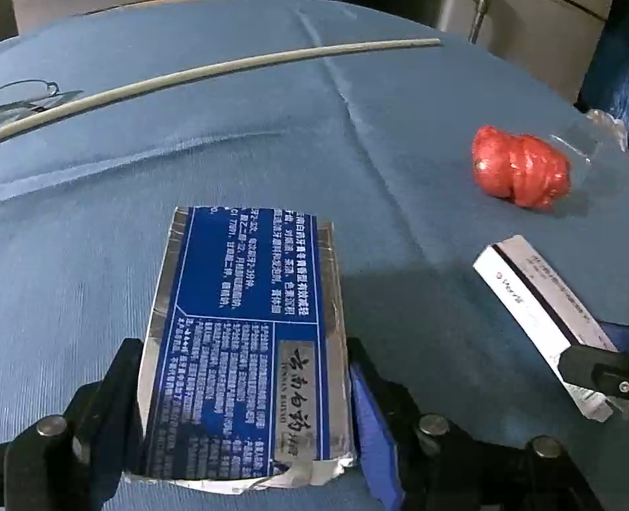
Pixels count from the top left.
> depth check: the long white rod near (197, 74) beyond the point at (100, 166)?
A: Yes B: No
A
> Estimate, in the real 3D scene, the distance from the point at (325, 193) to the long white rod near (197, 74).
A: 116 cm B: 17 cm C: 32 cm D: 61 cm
B
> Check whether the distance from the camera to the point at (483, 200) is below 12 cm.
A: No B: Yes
A
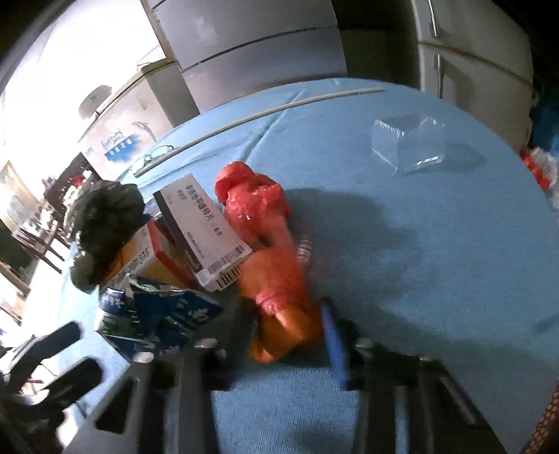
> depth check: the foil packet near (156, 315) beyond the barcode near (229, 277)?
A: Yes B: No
B
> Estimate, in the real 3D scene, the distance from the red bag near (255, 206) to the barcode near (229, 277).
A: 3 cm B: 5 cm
B
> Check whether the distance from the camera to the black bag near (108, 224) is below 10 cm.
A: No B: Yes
A
